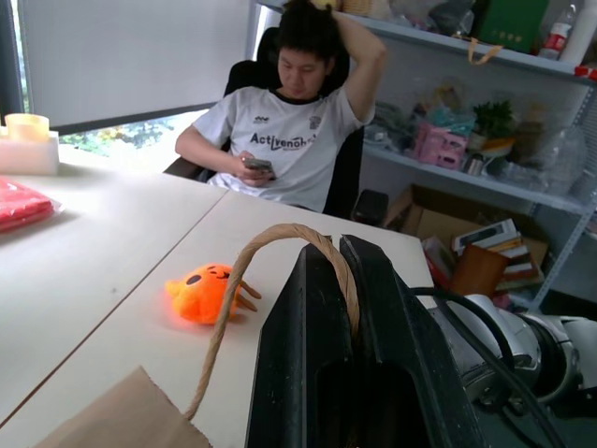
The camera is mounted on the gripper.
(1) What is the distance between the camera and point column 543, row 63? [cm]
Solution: 124.2 centimeters
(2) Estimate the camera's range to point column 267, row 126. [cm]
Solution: 109.8 centimeters
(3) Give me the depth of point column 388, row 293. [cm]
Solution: 7.1 centimeters
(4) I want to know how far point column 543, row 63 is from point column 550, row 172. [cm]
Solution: 42.7 centimeters
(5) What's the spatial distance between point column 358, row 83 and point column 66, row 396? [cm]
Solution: 99.2 centimeters
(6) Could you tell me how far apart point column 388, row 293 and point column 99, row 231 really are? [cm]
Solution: 52.6 centimeters
